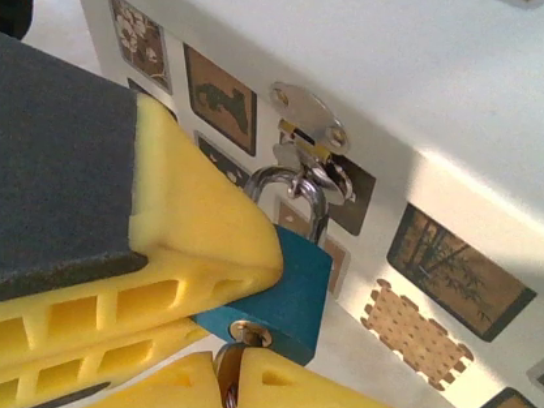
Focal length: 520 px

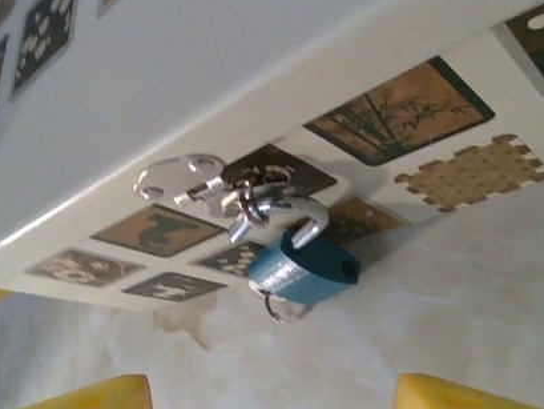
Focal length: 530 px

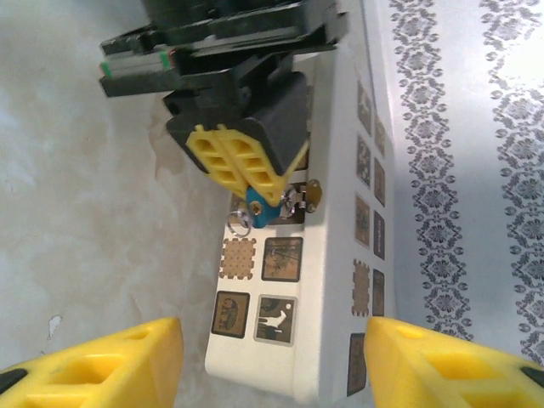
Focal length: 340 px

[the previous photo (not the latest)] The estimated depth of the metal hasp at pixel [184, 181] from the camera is 11.0 centimeters.
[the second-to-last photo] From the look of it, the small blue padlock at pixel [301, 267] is 13.8 centimeters from the camera.
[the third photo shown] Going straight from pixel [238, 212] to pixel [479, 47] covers 51.6 centimeters.
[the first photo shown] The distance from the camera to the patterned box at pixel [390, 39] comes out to 10.9 centimeters.
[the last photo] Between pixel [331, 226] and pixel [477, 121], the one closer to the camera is pixel [331, 226].
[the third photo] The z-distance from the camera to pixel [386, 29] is 59.8 centimeters.
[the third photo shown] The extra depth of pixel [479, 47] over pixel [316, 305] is 32.6 centimeters.
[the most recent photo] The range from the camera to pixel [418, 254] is 58.8 centimeters.
